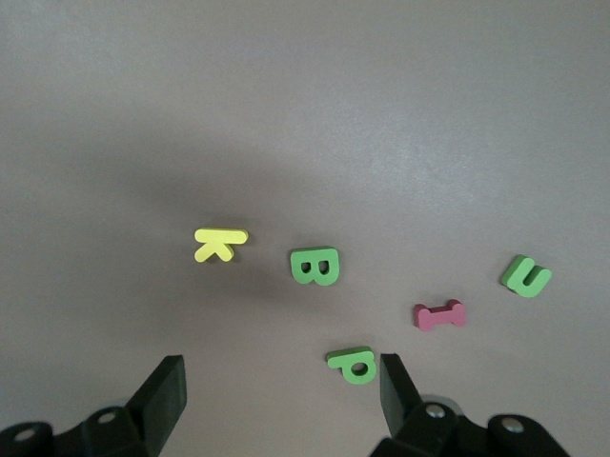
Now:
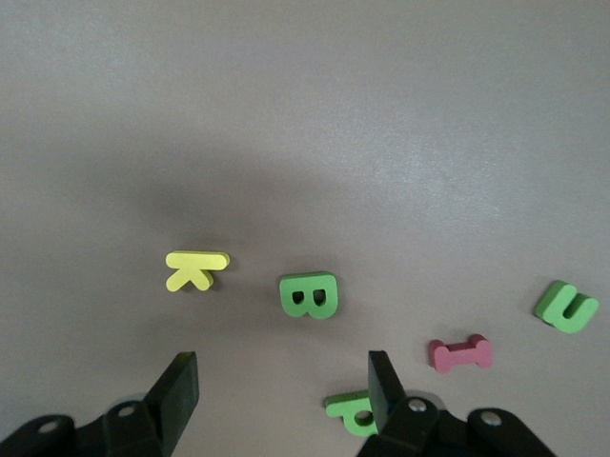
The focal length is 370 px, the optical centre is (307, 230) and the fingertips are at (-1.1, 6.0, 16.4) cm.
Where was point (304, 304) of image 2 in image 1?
[311, 273]
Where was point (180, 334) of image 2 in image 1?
[205, 299]
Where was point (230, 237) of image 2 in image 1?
[247, 216]
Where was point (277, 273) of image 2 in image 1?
[288, 247]
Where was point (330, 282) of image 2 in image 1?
[333, 254]
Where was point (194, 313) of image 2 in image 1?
[218, 281]
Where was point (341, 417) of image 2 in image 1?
[340, 368]
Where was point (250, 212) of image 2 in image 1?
[265, 196]
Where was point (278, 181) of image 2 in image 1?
[290, 170]
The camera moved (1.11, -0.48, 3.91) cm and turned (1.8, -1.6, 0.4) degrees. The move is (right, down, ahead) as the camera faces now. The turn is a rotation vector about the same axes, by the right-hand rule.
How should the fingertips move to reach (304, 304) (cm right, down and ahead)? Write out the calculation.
Match in image 1: (311, 273)
Lens distortion: small
Corrected for the turn = (311, 273) rotated by (-1.8, 1.6, -0.4) degrees = (322, 285)
Shift in y = 285 - 304 = -19 px
Pixels from centre = 285 - 230 = 55 px
Depth = (focal length * move down - pixels from centre * move ahead) / shift = (370 * (-0.48) - 55 * 3.91) / (-19) = (-177.6 - 215.05) / (-19) = -392.65 / (-19) = 20.7 cm
Right of the camera = (x - centre x) * depth / focal length = (304 - 307) * 20.7 / 370 = -0.2 cm
Down from the camera = (y - centre y) * depth / focal length = (304 - 230) * 20.7 / 370 = 4.1 cm
From the fingertips = (right, down, depth) - fingertips = (-0.2, 4.1, 20.7) - (-1.1, 6.0, 16.4) = (0.9, -1.9, 4.3) cm
Is that point where the fingertips would close? no
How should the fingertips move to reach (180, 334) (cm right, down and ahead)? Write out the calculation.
Match in image 1: (205, 299)
Lens distortion: small
Corrected for the turn = (205, 299) rotated by (-1.8, 1.6, -0.4) degrees = (216, 311)
Shift in x = 216 - 180 = 36 px
Pixels from centre = 216 - 307 = -91 px
Depth = (focal length * move right - pixels from centre * move ahead) / shift = (370 * 1.11 - (-91) * 3.91) / 36 = (410.7 - (-355.81)) / 36 = 766.51 / 36 = 21.3 cm
Right of the camera = (x - centre x) * depth / focal length = (180 - 307) * 21.3 / 370 = -7.3 cm
Down from the camera = (y - centre y) * depth / focal length = (334 - 230) * 21.3 / 370 = 6.0 cm
From the fingertips = (right, down, depth) - fingertips = (-7.3, 6.0, 21.3) - (-1.1, 6.0, 16.4) = (-6.2, 0.0, 4.9) cm
Is that point where the fingertips would close? no
